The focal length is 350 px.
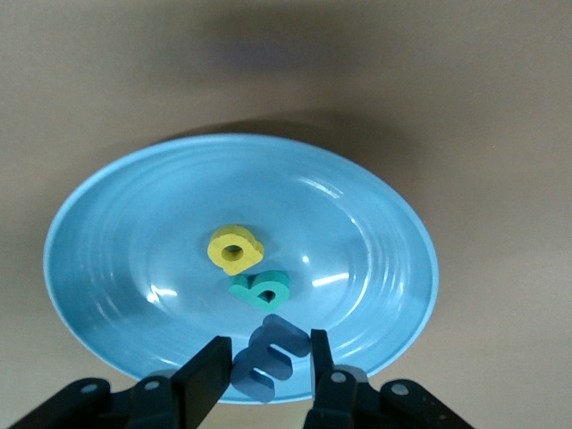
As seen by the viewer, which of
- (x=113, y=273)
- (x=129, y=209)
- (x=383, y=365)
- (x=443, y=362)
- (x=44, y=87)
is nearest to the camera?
(x=44, y=87)

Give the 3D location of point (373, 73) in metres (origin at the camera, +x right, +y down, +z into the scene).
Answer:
(0.034, -0.058, 0.139)

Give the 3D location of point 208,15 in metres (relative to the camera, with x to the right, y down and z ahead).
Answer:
(-0.029, -0.074, 0.125)

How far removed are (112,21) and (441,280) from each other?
0.21m

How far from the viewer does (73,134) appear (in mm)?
150

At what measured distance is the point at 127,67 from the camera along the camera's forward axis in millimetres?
134

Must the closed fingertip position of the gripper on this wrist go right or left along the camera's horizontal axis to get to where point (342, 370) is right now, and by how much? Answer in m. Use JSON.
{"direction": "right", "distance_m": 0.029}

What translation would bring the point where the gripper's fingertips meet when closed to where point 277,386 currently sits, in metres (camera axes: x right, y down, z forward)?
(0.003, 0.054, 0.074)

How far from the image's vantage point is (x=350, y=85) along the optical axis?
141mm

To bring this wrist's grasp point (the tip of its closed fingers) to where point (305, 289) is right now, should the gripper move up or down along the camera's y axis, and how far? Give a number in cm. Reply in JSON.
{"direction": "up", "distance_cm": 2.1}

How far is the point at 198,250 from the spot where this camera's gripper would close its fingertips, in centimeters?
6.3

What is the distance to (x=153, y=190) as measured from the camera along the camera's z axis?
161mm

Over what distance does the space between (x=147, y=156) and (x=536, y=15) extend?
0.16 m

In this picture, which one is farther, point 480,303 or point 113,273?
point 480,303

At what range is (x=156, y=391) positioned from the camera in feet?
0.35

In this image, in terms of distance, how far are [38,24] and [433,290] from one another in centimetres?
20.0

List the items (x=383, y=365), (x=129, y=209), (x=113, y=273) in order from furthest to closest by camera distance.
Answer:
(x=383, y=365) > (x=113, y=273) > (x=129, y=209)

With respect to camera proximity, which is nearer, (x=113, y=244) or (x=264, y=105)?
(x=264, y=105)

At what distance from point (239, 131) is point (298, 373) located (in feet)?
0.56

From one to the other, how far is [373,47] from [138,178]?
0.367 feet

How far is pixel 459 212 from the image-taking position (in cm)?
18.1

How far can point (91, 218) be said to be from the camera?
159mm

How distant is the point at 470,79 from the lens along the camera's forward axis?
0.464ft

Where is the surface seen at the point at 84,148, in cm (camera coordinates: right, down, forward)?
(-9.1, -3.1, 15.4)

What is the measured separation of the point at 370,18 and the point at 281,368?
0.473ft

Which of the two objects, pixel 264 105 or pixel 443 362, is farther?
pixel 443 362

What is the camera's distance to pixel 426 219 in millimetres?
182
